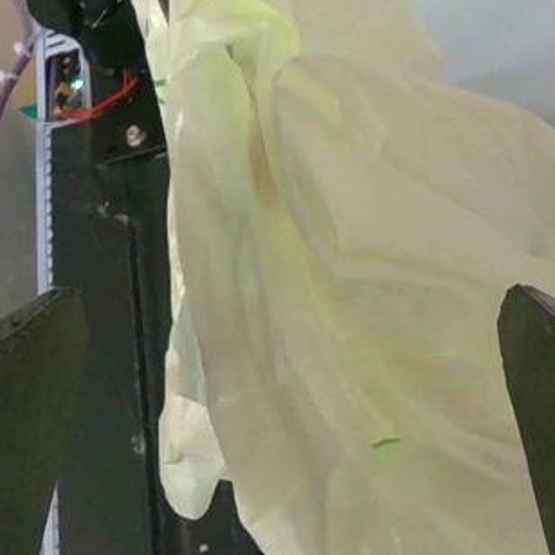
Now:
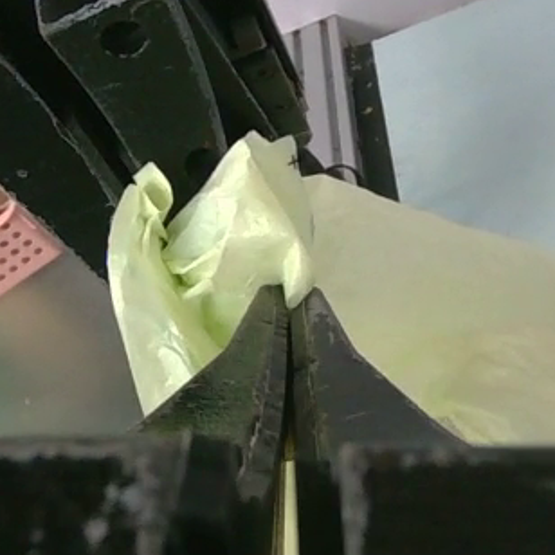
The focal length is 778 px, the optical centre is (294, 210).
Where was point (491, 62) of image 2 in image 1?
out of view
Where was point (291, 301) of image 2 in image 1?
moved
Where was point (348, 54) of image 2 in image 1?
out of view
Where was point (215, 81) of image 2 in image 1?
moved
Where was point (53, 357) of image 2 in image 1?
out of view
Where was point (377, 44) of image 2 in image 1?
out of view
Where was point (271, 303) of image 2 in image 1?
moved
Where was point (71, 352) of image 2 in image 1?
out of view
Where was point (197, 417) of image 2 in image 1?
on the gripper
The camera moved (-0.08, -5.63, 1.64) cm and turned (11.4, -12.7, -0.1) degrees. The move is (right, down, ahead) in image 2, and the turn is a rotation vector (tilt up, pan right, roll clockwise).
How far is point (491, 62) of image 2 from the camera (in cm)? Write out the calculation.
Same point in image 1: out of view, so can't triangulate
Depth: about 66.4 cm
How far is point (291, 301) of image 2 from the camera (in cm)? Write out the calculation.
Same point in image 1: it moved, so can't triangulate
Depth: about 13.3 cm
